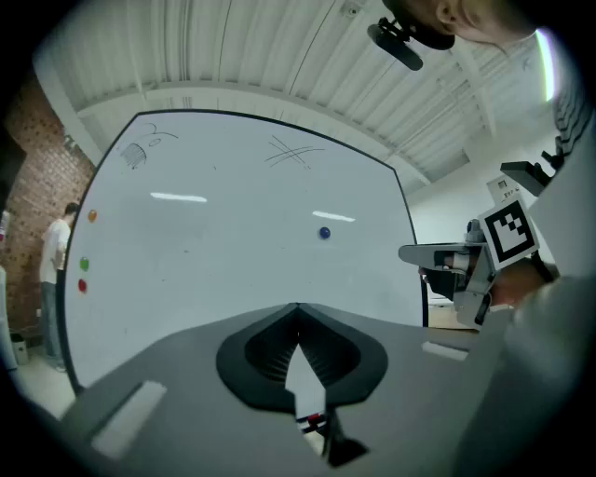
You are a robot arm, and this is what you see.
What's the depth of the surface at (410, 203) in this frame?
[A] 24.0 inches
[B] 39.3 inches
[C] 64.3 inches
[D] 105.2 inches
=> D
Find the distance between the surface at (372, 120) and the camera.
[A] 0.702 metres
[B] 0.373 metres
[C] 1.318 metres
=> C
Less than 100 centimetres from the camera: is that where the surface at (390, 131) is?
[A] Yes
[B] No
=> B
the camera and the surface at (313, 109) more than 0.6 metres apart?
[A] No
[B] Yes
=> B
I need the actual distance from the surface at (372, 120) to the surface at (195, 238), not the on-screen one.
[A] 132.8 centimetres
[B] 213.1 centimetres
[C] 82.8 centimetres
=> B
